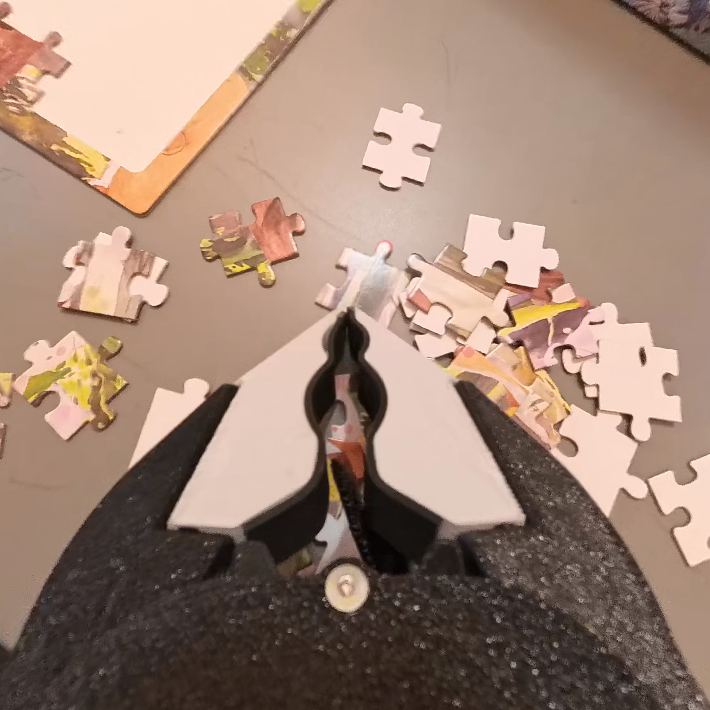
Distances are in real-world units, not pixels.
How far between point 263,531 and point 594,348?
0.158 m

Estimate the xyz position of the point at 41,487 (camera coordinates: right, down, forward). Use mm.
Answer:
(-122, 52, 145)

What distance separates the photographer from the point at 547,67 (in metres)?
0.196

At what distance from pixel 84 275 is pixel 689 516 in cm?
27.2

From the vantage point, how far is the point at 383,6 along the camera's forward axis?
200mm

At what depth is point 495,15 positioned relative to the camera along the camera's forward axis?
202 millimetres

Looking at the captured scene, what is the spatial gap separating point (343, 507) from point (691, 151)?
0.242 m

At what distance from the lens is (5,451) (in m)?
0.148

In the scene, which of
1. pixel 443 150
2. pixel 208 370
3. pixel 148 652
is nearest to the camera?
pixel 148 652

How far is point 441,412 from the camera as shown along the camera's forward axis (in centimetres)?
8.7

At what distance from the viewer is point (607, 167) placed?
0.185 m

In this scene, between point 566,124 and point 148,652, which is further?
point 566,124

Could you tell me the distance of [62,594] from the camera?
0.055 m

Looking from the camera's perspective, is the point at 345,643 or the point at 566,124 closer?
the point at 345,643

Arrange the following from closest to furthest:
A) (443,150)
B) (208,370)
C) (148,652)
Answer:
1. (148,652)
2. (208,370)
3. (443,150)

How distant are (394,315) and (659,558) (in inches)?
5.59

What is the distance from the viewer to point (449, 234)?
0.573ft

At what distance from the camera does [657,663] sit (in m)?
0.048

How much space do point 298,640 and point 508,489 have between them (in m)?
0.044

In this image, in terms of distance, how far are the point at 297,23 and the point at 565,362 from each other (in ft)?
0.718

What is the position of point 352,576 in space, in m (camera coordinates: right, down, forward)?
(0.000, 0.032, 0.055)

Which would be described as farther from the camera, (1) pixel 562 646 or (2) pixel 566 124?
(2) pixel 566 124

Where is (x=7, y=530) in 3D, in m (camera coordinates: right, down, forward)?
(-0.132, 0.067, 0.142)
